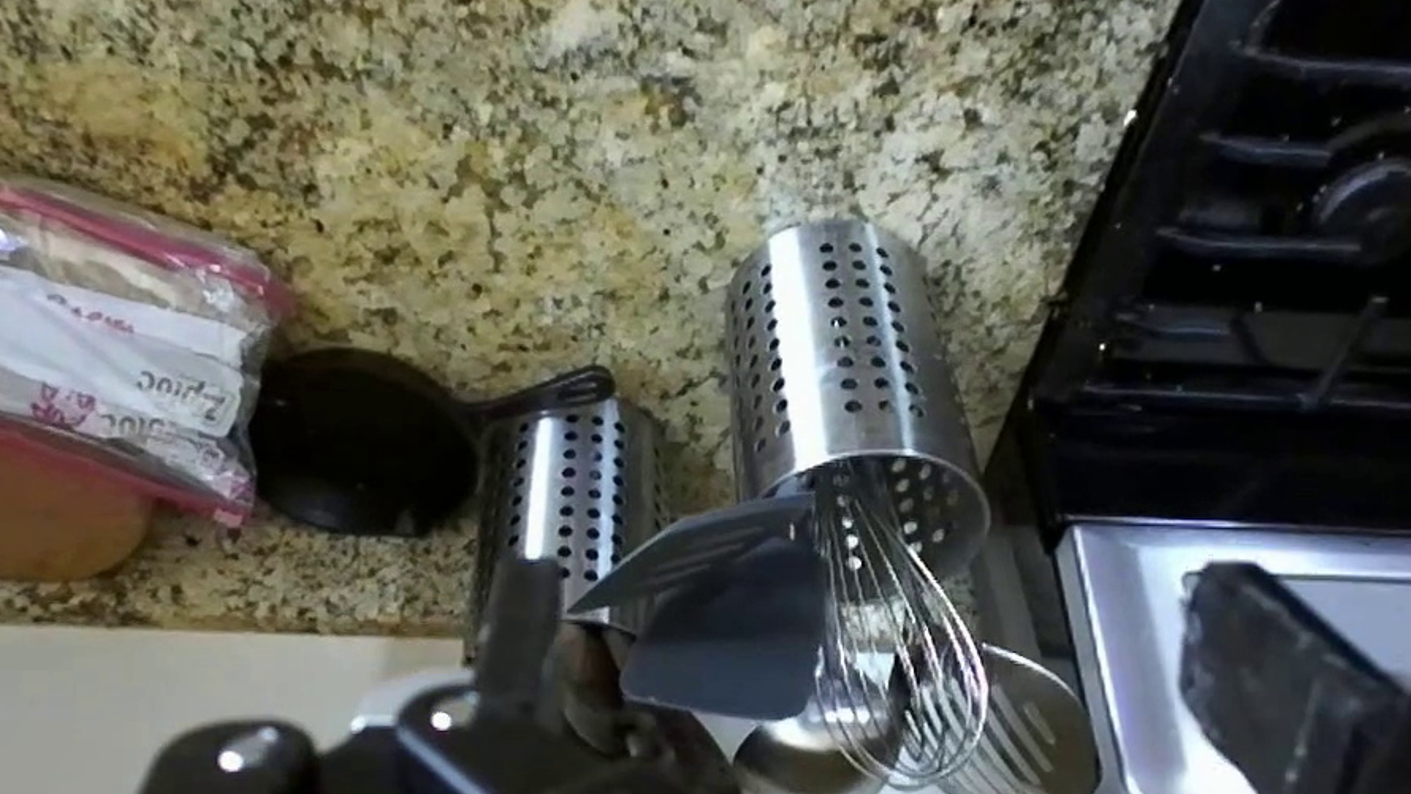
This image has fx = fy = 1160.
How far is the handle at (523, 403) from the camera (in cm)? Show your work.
Real size ≈ 9.4 cm
Opposite edges: (472, 418), (614, 377)
Apparent size = √((614 - 472)² + (418 - 377)²) = 148 px
Depth = focal length · real size / apparent size = 1160 · 9.4 / 148 = 73.7 cm
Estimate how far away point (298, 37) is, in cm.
55.1
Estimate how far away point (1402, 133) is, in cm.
58.6
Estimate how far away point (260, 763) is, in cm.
10.5
